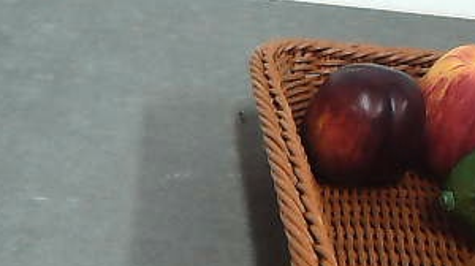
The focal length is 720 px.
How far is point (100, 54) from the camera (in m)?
0.54
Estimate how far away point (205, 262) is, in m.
0.34
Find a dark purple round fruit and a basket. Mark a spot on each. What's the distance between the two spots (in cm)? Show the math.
Dark purple round fruit: at (361, 129), depth ≈ 36.1 cm
Basket: at (380, 255), depth ≈ 33.7 cm
Difference in the image plane ≈ 6.2 cm
Depth difference = 36.1 - 33.7 = 2.4 cm
Total distance = √(difference in the image plane² + depth difference²) = √(6.2² + 2.4²) = 6.6 cm
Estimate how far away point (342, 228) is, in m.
0.35
